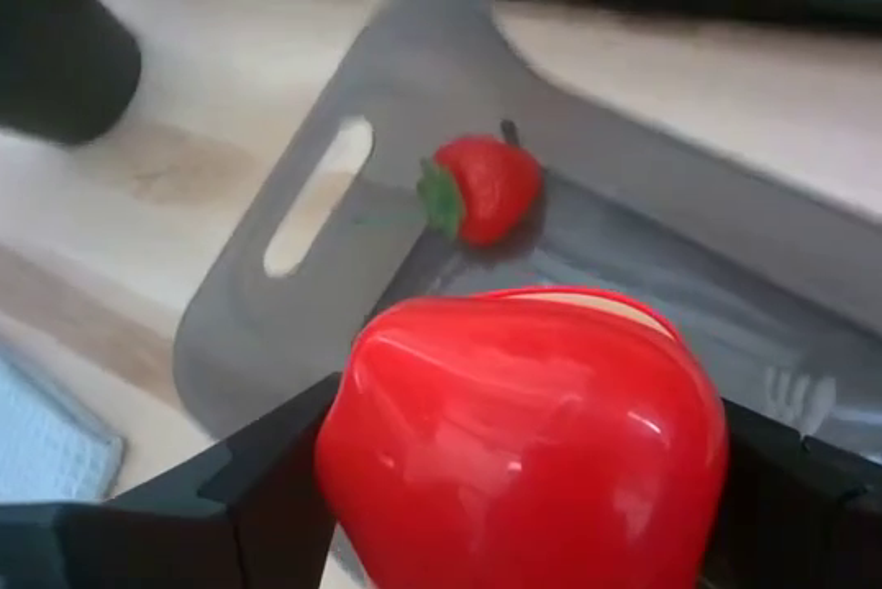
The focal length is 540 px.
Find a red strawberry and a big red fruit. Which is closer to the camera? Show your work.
Red strawberry: at (481, 181), depth ≈ 18.2 cm
Big red fruit: at (520, 450), depth ≈ 6.6 cm
Depths: 6.6 < 18.2
Closer to the camera: big red fruit
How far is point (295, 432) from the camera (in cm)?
7.9
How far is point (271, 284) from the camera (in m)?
0.174
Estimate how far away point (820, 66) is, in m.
0.189
